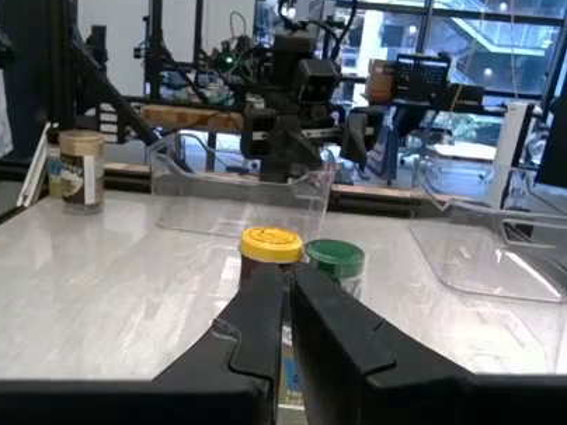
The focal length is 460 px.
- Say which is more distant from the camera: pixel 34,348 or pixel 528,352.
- It's pixel 528,352.
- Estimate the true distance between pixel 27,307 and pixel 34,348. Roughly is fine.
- Roughly 7 cm in a straight line.
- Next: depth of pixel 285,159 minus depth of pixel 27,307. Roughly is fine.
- Pixel 285,159 is 16 cm farther back.
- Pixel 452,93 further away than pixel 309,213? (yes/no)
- yes
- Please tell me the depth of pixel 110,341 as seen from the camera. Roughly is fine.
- I'd say 38 cm.
